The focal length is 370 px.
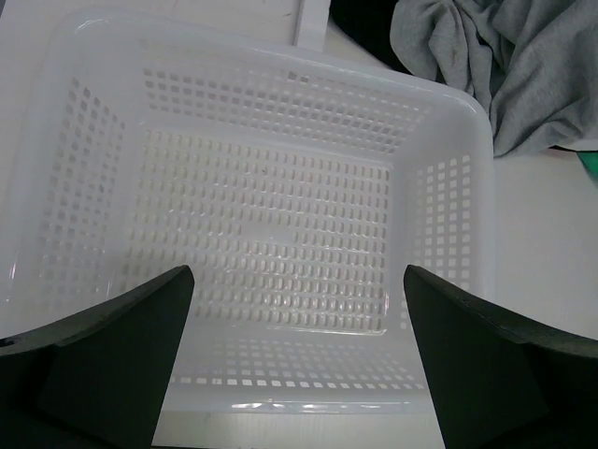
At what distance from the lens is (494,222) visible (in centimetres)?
30.8

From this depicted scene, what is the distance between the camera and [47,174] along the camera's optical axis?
0.239 metres

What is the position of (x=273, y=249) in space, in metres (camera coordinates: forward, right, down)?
(0.360, -0.027, 0.019)

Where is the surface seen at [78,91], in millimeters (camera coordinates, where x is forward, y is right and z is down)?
(262, -161, -100)

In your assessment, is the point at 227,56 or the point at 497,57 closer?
the point at 227,56

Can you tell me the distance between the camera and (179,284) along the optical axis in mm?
137

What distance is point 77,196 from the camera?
10.64 inches

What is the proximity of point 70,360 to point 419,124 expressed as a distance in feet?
1.109

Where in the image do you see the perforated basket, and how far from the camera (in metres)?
[448,122], 0.331 metres

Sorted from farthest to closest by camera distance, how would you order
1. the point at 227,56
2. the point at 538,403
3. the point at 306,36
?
1. the point at 306,36
2. the point at 227,56
3. the point at 538,403

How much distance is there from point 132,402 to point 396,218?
33.6cm

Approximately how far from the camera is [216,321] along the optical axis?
0.339 meters

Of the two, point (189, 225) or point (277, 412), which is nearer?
point (277, 412)

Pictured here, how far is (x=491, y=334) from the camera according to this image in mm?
82

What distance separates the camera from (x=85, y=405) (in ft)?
0.255

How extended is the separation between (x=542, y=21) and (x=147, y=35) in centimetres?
38.6

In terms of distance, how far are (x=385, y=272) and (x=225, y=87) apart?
237 millimetres

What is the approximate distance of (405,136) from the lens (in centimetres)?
36.2
